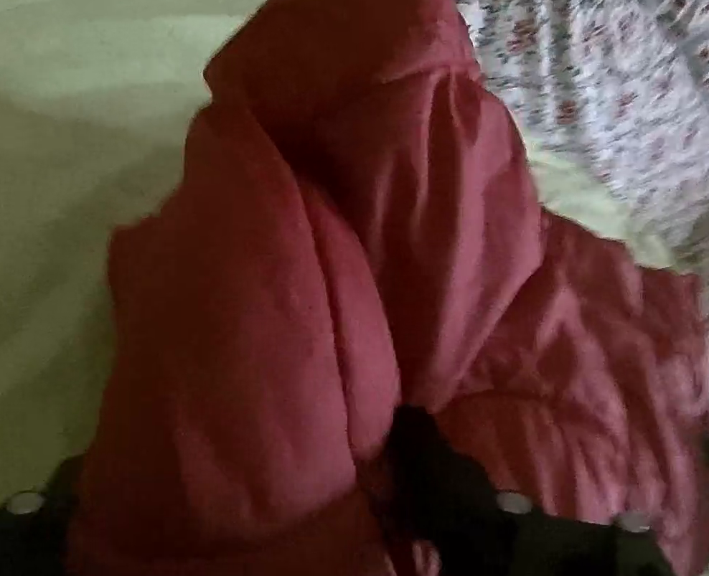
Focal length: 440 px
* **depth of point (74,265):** 163 mm.
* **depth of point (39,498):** 65 mm.
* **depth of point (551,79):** 495 mm.
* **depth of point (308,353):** 85 mm.
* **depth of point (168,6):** 280 mm.
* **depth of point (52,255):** 159 mm.
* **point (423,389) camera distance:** 122 mm.
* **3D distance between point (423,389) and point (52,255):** 160 mm.
